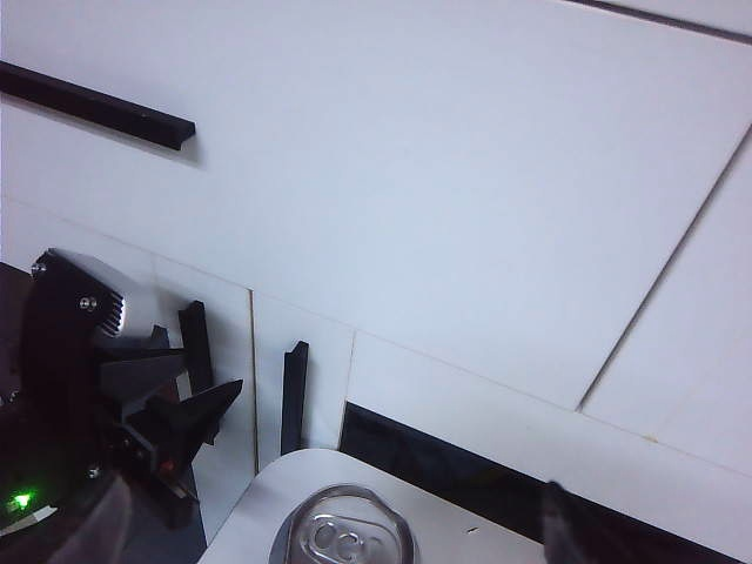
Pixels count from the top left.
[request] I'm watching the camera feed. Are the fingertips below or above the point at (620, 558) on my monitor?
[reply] Above
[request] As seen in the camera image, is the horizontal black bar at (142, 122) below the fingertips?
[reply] No
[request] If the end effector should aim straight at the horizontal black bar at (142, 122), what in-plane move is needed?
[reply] Left 109 mm; up 12 mm
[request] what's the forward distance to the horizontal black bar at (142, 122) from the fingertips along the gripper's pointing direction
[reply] About 192 mm
